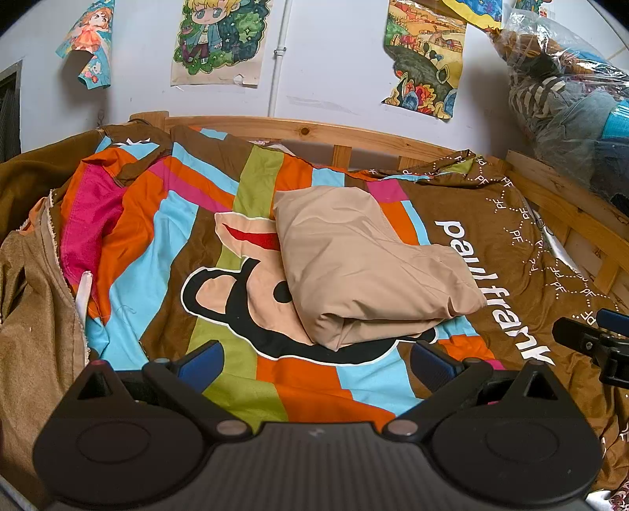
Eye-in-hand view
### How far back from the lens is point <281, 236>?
I'd say 0.416 metres.

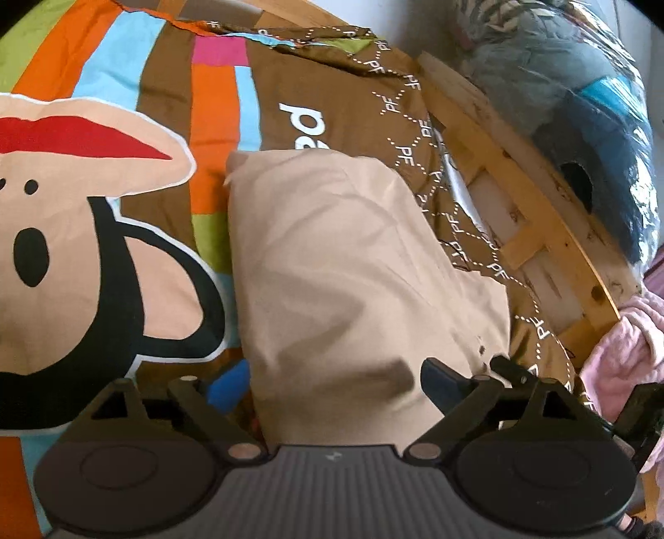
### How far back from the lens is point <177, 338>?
I'd say 0.178 metres.

